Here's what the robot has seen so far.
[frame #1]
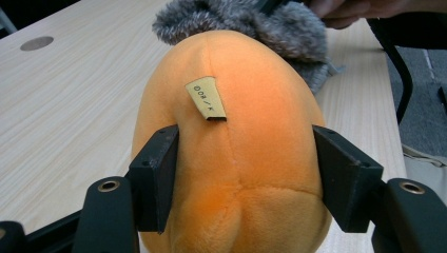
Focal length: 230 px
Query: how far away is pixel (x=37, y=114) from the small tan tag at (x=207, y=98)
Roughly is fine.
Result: 27 centimeters.
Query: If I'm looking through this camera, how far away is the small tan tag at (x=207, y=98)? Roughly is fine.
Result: 8 centimeters.
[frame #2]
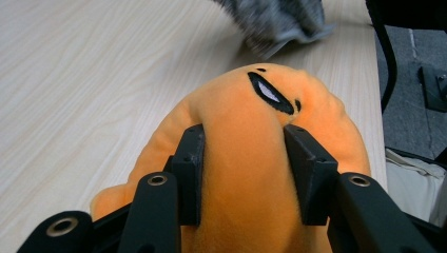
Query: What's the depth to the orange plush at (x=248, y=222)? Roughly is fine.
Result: 8 centimeters.
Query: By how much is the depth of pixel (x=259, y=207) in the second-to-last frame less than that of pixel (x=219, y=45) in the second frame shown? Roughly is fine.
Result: 21 centimeters.
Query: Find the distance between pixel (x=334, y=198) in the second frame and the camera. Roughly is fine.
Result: 7 centimeters.
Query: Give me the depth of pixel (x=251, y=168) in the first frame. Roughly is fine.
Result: 7 centimeters.
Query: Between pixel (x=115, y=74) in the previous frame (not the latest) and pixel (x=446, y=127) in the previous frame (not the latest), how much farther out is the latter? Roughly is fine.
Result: 74 centimeters.
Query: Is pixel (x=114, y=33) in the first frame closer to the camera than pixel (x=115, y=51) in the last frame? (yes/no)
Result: No.
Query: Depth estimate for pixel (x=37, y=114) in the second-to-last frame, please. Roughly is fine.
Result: 25 centimeters.
